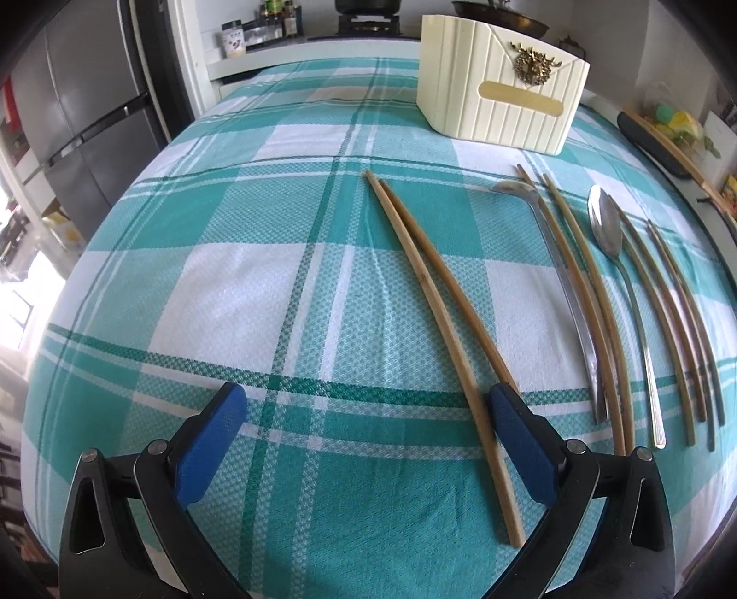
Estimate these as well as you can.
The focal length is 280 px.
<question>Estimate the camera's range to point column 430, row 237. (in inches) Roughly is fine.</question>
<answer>~6 in</answer>
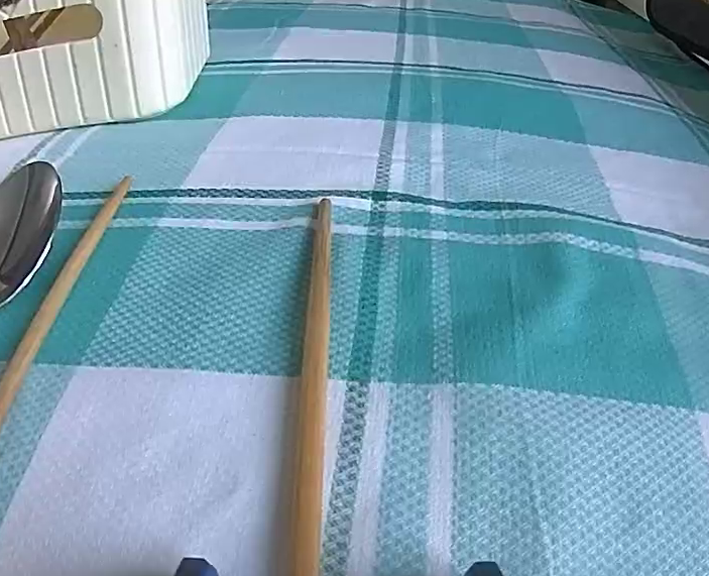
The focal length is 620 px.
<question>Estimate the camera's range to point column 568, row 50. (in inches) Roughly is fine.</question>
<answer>~17 in</answer>
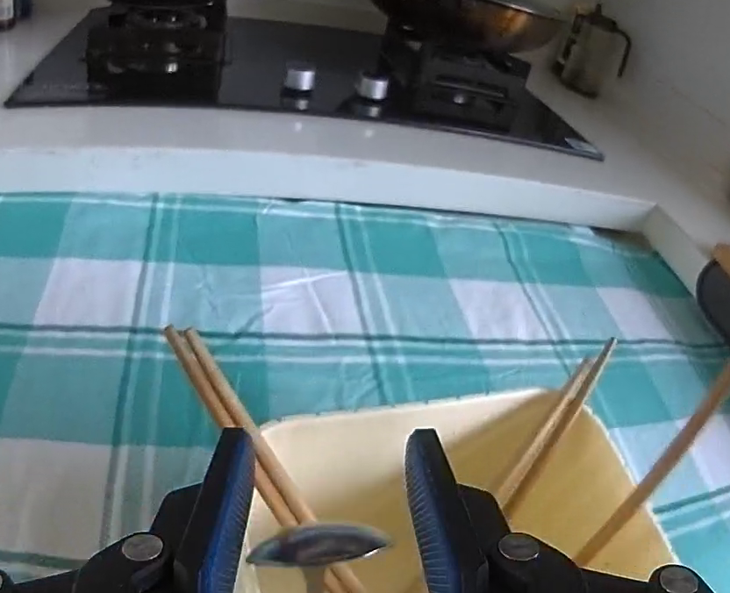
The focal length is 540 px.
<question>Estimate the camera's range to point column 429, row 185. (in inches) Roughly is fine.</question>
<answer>~21 in</answer>
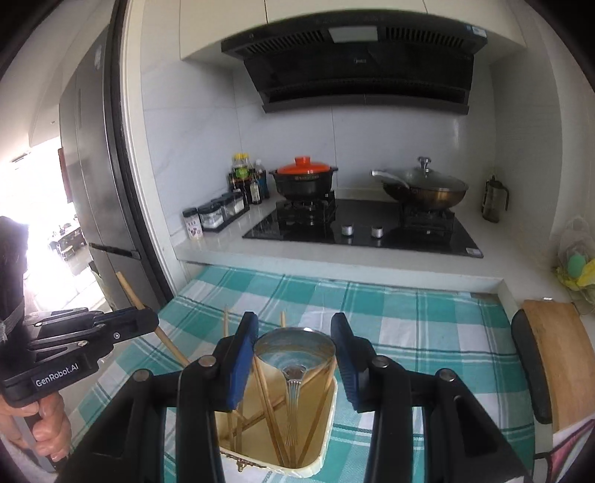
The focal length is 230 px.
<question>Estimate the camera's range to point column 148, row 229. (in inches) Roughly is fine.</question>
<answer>~26 in</answer>
